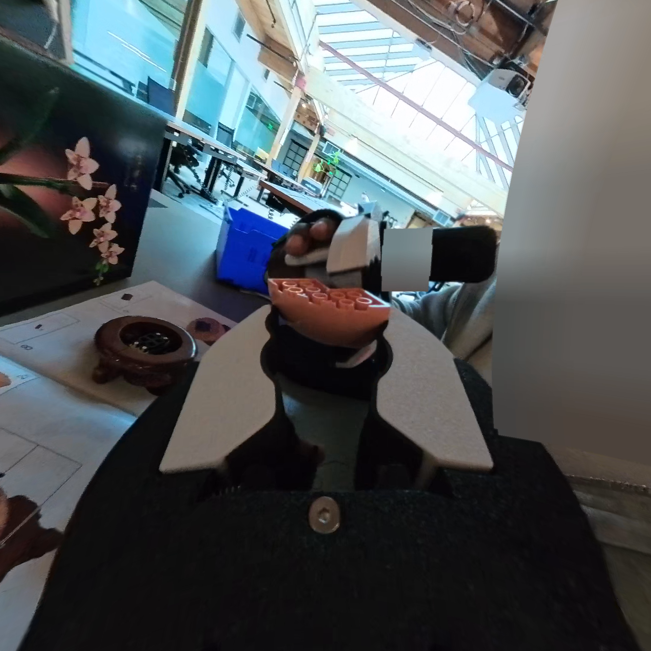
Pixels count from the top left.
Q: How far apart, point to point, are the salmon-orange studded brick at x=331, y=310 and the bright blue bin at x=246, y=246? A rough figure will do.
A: Straight line: 37 centimetres.
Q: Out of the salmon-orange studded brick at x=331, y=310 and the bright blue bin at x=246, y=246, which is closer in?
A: The salmon-orange studded brick is closer to the camera.
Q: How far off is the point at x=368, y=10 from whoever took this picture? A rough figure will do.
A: It's about 314 centimetres away.
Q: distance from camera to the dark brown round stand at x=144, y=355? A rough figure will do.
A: Roughly 22 centimetres.
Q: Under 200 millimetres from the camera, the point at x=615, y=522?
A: Yes
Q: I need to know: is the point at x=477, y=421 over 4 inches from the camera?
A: No
